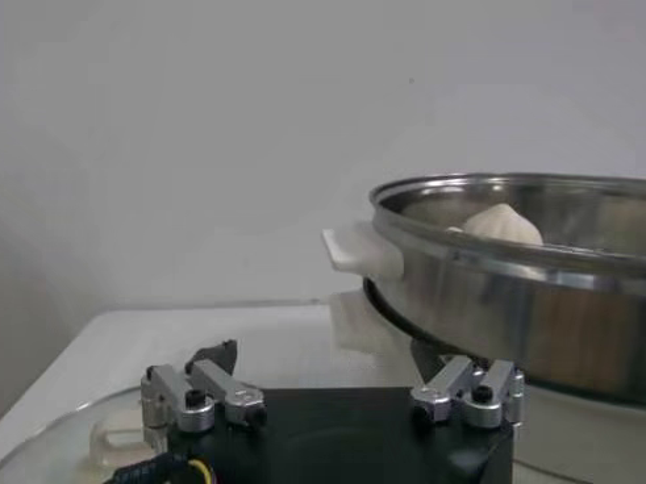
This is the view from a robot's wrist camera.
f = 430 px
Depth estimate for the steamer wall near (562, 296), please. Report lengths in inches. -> 8.2in from the camera.
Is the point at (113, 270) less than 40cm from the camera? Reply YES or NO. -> NO
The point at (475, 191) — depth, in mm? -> Maybe 436mm.
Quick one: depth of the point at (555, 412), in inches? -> Its depth is about 8.8in.
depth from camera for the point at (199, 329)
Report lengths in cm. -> Maybe 58.3cm.
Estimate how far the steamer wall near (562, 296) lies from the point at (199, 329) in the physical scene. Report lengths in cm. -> Approximately 47.9cm.
